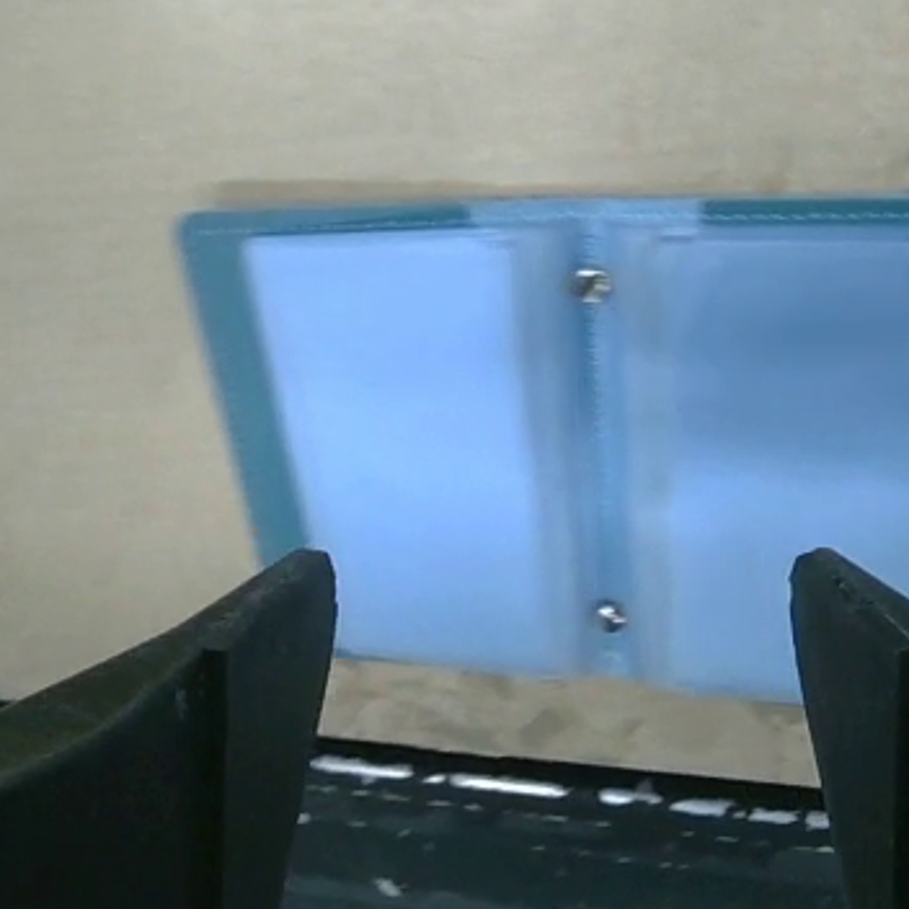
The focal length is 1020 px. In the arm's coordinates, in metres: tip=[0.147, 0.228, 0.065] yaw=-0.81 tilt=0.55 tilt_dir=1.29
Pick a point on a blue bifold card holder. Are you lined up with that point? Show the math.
Blue bifold card holder: pixel (561, 427)
Going straight down, the gripper lands at: (644, 439)
Gap right in the image ~ -0.016 m
Gap up in the image ~ 0.000 m
Image right, in the arm's axes = (cos(yaw), sin(yaw)) = (cos(-0.81), sin(-0.81)) = (0.689, -0.724)
Image up, in the arm's axes = (-sin(yaw), cos(yaw)) = (0.724, 0.689)
Move = gap right * image right + gap up * image up = -0.016 * (0.689, -0.724) + 0.000 * (0.724, 0.689) = (-0.011, 0.012) m
New position = tip + move = (0.147, 0.228) + (-0.011, 0.012) = (0.136, 0.240) m
Distance to move = sqrt((-0.011)**2 + 0.012**2) = 0.016 m
Lined up (within 0.02 m)? 0.016 < 0.02, so yes
